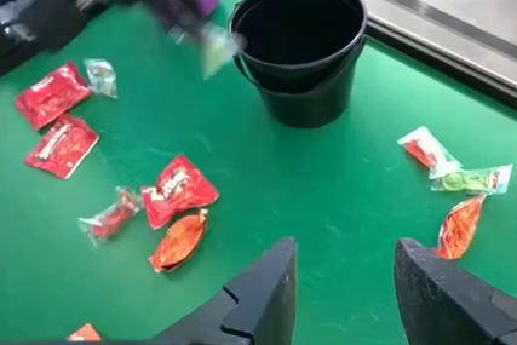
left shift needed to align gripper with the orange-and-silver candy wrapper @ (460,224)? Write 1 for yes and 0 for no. 0
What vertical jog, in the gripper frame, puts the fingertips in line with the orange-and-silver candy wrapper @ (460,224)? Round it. down 11 cm
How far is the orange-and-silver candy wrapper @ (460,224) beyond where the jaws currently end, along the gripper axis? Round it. about 26 cm
